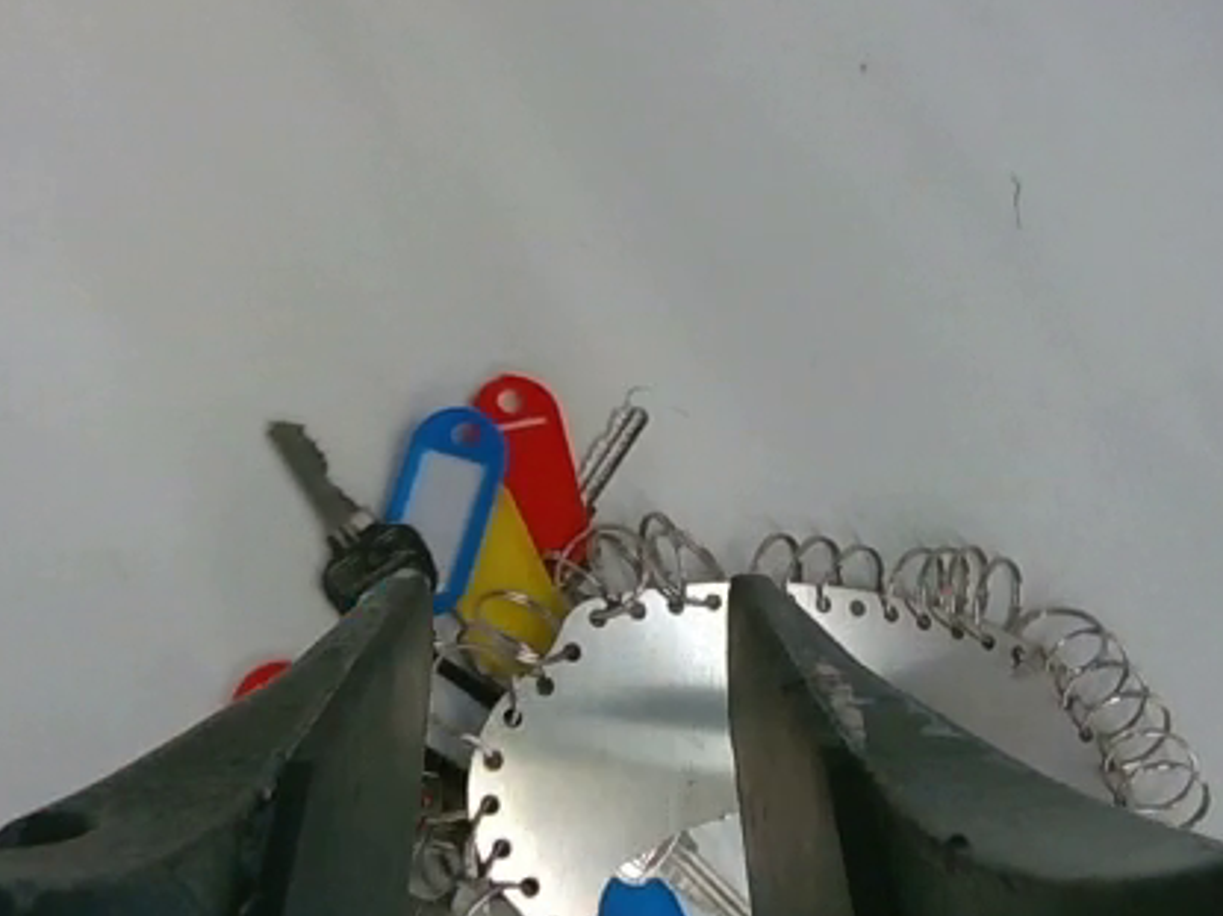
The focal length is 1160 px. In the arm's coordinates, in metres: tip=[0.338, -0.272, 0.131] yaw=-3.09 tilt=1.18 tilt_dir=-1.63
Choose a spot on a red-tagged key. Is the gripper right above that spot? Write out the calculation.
Red-tagged key: pixel (546, 484)
Where the gripper would land: (451, 678)
Error right in the image ≈ 0.020 m
Error up in the image ≈ 0.045 m
Image right, in the arm's axes = (cos(yaw), sin(yaw)) = (cos(-3.09), sin(-3.09)) = (-0.999, -0.052)
Image up, in the arm's axes = (-sin(yaw), cos(yaw)) = (0.052, -0.999)
Move = error right · image right + error up · image up = 0.020 · (-0.999, -0.052) + 0.045 · (0.052, -0.999) = (-0.018, -0.046) m
Goal = tip + move = (0.338, -0.272) + (-0.018, -0.046) = (0.320, -0.318) m
Length of the move = √((-0.018)² + (-0.046)²) = 0.049 m
Lined up (within 0.02 m)? 0.049 ≥ 0.02, so no
